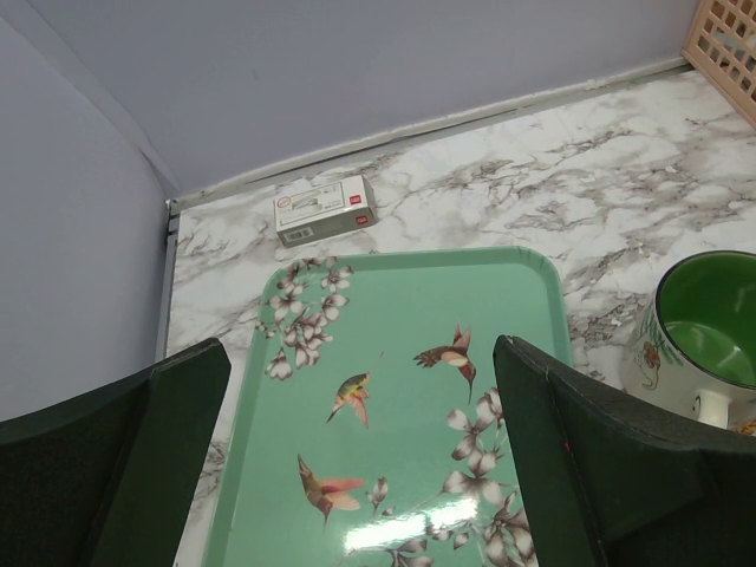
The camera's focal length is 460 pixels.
[INFO] the small box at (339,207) vs the green cup at (689,360) gripper proximity: the green cup
